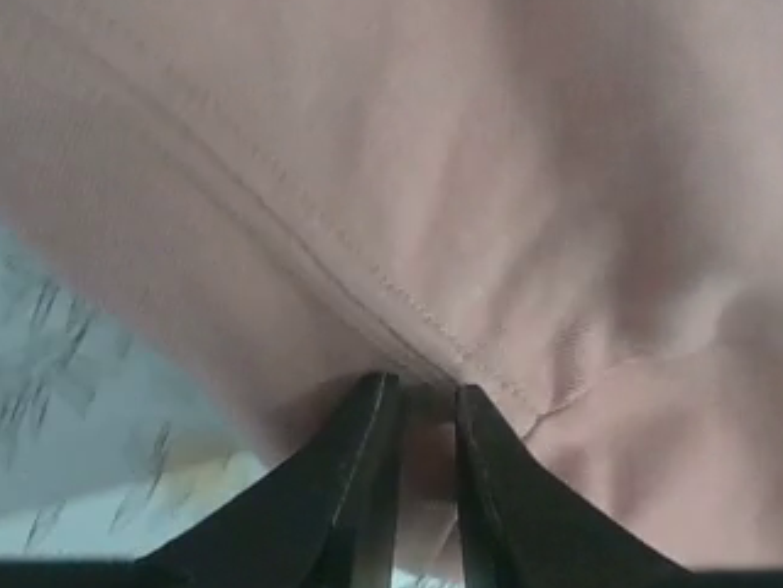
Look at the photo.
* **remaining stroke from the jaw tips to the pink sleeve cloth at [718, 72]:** 0.032 m
